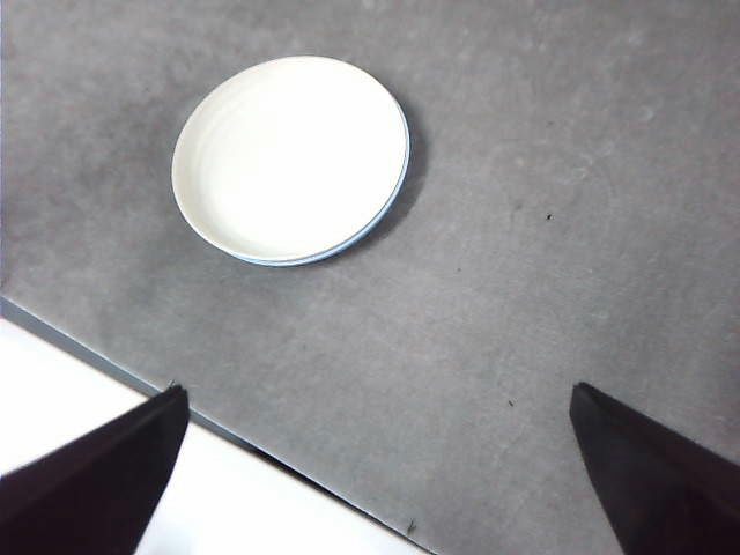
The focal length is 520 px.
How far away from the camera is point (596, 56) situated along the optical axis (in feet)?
1.487

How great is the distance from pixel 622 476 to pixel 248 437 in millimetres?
337

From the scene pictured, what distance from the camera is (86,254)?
489 millimetres

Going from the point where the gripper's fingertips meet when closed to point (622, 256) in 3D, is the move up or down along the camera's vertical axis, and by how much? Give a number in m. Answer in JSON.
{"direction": "up", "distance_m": 0.044}

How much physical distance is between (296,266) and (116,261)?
17.6 centimetres

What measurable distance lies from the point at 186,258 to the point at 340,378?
18.4 cm

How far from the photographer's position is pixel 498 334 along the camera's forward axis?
15.02 inches

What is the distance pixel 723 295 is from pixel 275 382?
32.7 cm

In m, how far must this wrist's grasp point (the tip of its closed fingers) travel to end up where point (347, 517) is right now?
0.272

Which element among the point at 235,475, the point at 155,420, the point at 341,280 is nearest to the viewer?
the point at 155,420

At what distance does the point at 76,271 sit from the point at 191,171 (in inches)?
5.71

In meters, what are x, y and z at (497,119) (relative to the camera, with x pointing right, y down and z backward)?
(0.102, -0.135, -0.450)

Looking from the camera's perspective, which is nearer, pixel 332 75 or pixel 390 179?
pixel 390 179

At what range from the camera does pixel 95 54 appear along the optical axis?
592mm

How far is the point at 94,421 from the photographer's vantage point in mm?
425

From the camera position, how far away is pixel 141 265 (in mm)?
472

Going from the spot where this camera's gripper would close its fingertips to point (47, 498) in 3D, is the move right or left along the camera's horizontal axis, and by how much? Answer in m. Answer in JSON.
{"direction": "left", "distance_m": 0.051}

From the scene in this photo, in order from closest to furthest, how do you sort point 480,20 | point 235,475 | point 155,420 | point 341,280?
point 155,420 → point 235,475 → point 341,280 → point 480,20

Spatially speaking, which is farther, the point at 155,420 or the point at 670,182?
the point at 670,182

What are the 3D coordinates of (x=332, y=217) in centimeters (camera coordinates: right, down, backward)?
(-3.9, -4.8, -43.4)

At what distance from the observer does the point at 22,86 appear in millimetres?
599

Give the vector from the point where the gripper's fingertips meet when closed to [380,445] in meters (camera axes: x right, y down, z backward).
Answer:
(0.000, 0.091, -0.247)

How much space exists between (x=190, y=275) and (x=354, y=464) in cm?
21.8

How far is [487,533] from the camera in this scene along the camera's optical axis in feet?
1.103

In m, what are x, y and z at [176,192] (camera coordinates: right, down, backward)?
(-0.171, -0.070, -0.440)

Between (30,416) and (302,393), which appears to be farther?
(30,416)

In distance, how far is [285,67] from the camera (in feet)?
1.579
